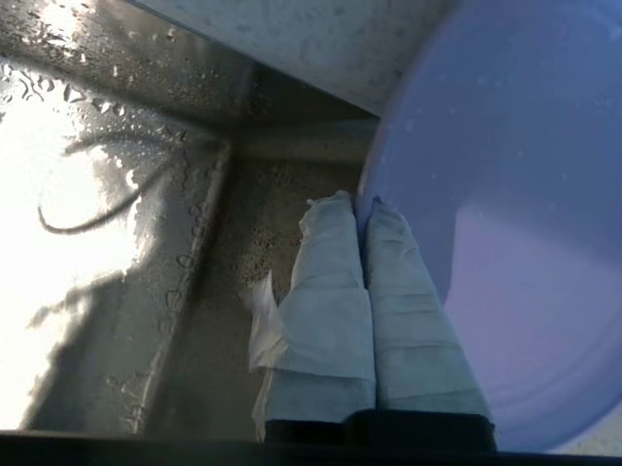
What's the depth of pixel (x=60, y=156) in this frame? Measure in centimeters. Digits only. 30.2
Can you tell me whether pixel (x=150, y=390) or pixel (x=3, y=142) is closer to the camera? pixel (x=3, y=142)
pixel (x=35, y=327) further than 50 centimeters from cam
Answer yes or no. no
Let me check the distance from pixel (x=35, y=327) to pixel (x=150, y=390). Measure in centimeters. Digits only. 10.6
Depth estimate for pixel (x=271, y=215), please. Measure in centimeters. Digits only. 28.2
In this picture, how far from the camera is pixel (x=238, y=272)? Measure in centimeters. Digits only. 30.6
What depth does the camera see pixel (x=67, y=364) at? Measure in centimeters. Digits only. 33.2
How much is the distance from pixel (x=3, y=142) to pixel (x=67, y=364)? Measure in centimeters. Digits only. 17.3
